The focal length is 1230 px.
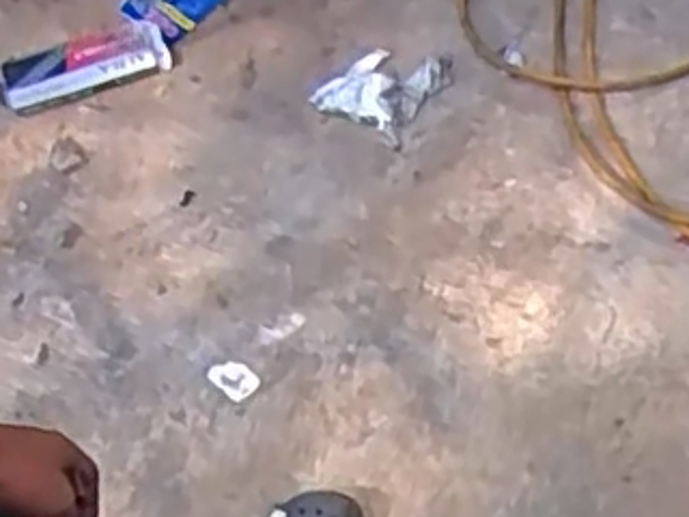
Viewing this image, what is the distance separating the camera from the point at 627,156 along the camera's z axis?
73.19 inches

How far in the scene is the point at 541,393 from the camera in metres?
1.707

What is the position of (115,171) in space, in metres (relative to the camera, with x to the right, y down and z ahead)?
(-0.354, -0.136, 1.936)

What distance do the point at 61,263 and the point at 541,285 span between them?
0.708m

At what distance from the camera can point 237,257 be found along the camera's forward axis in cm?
182.9

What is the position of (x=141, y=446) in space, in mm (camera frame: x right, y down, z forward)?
(-275, 255, 1707)

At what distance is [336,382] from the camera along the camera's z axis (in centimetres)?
171.0

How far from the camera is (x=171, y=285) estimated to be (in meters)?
1.806

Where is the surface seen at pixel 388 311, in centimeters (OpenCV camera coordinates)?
(6.4, 7.6, 178.1)

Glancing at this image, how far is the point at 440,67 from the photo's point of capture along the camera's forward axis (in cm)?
198.1

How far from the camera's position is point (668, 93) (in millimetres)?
1934

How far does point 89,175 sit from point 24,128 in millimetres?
155

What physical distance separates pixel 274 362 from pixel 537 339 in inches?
14.65

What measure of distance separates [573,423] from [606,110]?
1.678 ft

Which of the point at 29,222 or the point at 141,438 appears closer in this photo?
the point at 141,438

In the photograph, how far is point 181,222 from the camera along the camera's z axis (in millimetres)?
1866

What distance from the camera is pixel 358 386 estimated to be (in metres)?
1.704

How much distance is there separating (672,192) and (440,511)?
596 mm

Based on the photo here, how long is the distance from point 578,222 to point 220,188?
0.542 m
